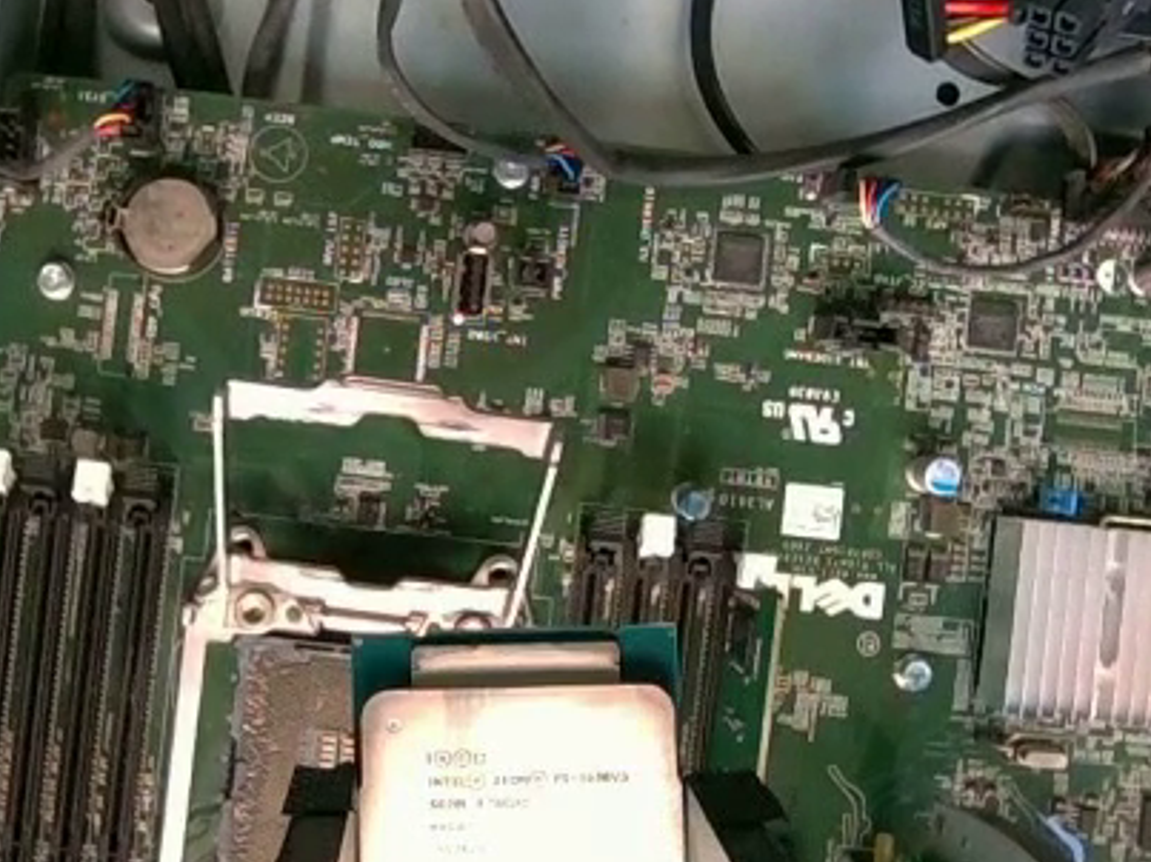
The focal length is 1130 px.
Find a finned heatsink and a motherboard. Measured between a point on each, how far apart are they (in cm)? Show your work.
Finned heatsink: pixel (1098, 612), depth: about 23.7 cm
Motherboard: pixel (978, 540), depth: about 24.8 cm
Offset in the image plane: about 2.5 cm
Depth offset = 24.8 - 23.7 = 1.1 cm
Straight-line distance = sqrt(offset in the image plane^2 + depth offset^2) = sqrt(2.5^2 + 1.1^2) = 2.7 cm
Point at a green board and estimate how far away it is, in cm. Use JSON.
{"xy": [655, 323], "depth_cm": 24.6}
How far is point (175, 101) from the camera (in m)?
0.24
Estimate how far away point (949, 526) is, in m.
0.24
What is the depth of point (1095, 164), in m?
0.25
